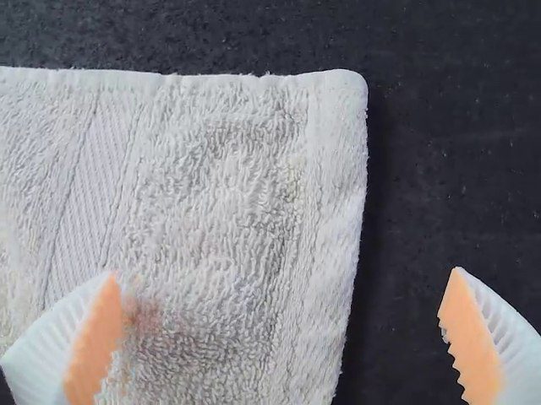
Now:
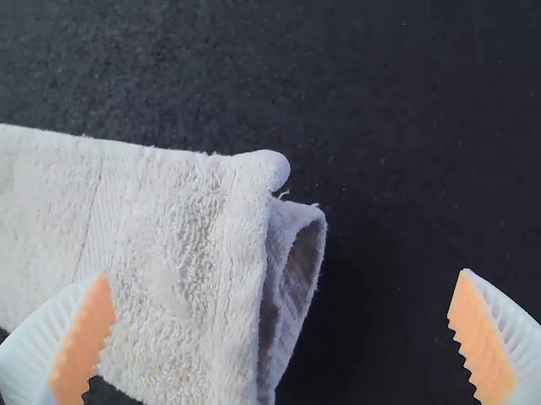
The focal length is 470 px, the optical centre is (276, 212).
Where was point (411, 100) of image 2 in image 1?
out of view
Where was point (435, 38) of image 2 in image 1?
out of view
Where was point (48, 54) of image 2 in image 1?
out of view
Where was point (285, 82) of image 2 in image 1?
out of view
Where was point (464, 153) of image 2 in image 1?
out of view
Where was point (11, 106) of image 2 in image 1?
out of view
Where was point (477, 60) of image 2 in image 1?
out of view
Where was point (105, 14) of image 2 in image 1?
out of view
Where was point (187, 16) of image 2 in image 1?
out of view
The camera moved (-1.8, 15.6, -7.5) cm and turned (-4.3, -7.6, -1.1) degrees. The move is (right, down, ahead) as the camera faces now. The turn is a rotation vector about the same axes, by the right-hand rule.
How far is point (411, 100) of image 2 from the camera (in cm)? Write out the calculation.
Match in image 1: out of view, so can't triangulate
Depth ≈ 17.3 cm
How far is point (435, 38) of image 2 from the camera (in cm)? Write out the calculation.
Match in image 1: out of view, so can't triangulate
Depth ≈ 17.5 cm
